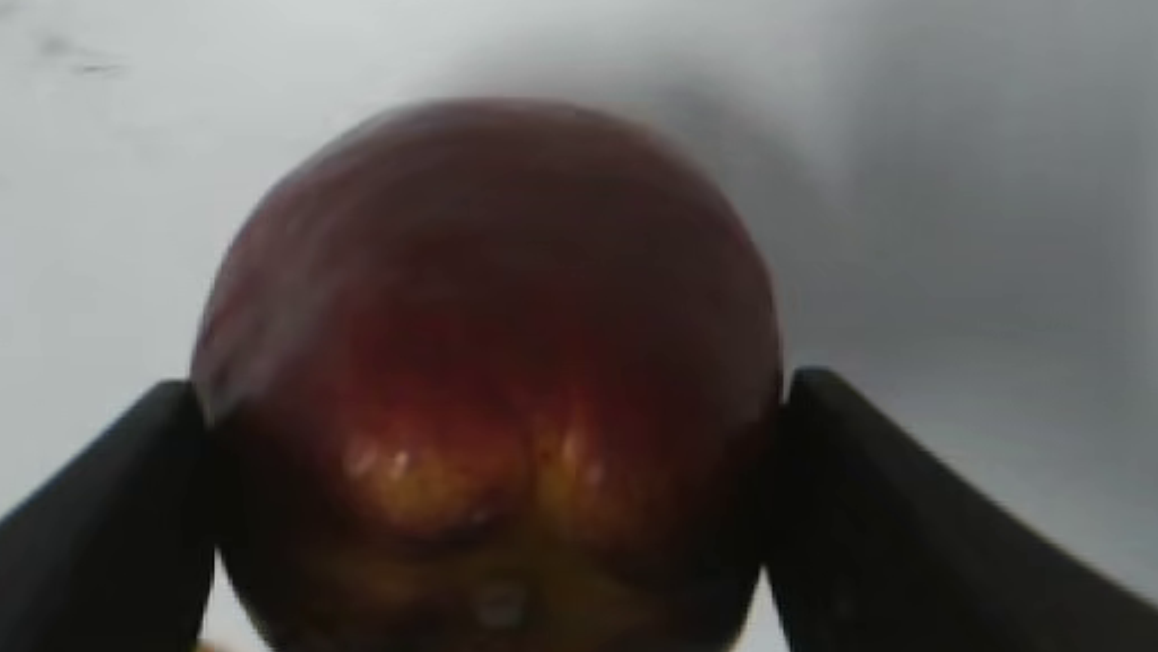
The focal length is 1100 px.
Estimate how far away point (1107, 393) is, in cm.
19.8
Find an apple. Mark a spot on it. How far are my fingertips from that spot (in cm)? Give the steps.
Where the fingertips would meet: pixel (497, 468), depth ≈ 12.1 cm
Apple: pixel (490, 373), depth ≈ 9.8 cm
Forward = object depth - fingertip depth = 9.8 - 12.1 = -2.3 cm
Right of the fingertips ≈ 0.0 cm
Down from the fingertips ≈ -1.3 cm
Straight-line distance = sqrt(forward^2 + right^2 + down^2) = sqrt((-2.3)^2 + 0.0^2 + (-1.3)^2) = 2.6 cm
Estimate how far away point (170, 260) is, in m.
0.204
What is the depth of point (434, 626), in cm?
10.0
